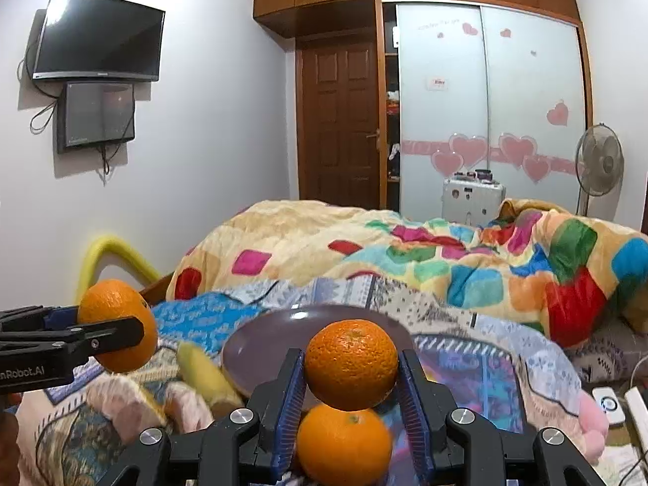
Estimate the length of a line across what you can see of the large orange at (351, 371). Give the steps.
Physical size ≈ 3.5 cm
Edges: (351, 319), (351, 410)
Size in pixels = 410 - 319 = 91 px
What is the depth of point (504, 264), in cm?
66.0
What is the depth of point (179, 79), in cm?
127.2
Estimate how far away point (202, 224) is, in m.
1.751
